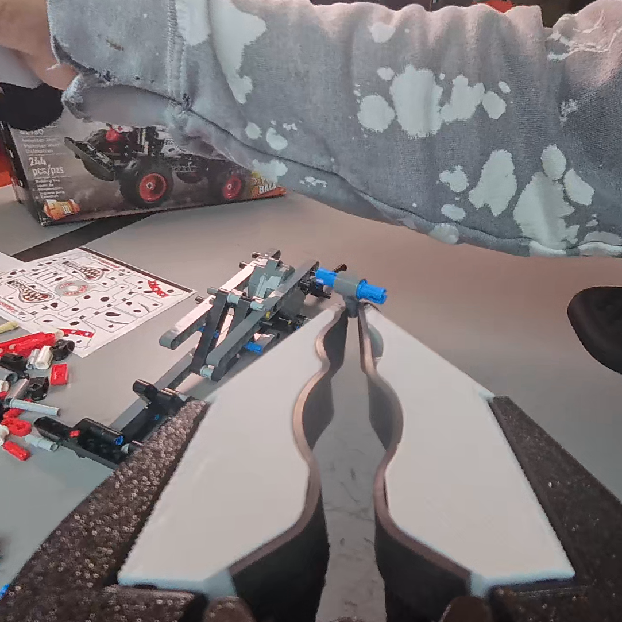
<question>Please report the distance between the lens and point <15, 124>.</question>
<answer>~31.2 cm</answer>
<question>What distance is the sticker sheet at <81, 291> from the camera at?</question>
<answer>~38.9 cm</answer>
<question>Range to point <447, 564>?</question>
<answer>~6.1 cm</answer>
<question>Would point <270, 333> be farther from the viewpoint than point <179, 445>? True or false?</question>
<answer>True</answer>
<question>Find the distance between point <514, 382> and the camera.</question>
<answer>~30.8 cm</answer>
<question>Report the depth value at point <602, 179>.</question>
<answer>~23.2 cm</answer>
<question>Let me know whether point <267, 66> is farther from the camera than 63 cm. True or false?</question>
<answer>False</answer>
